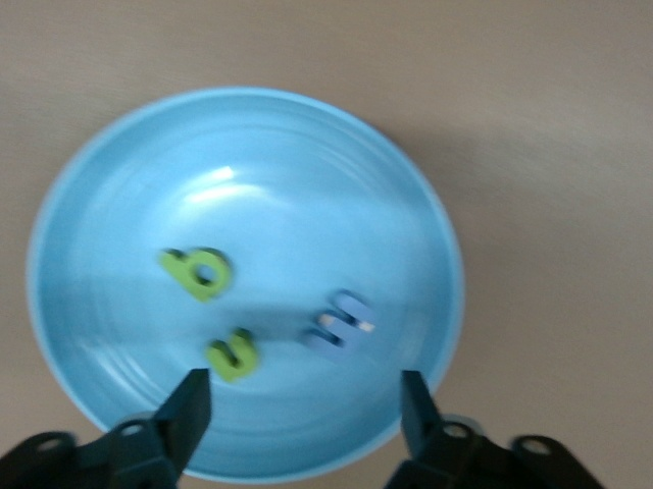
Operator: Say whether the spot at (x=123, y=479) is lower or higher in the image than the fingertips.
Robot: lower
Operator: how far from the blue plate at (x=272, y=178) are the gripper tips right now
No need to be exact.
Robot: about 0.10 m
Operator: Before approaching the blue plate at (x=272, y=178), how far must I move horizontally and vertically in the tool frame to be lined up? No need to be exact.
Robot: left 0.02 m, then up 0.09 m
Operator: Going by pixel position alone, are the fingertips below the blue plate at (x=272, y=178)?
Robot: yes
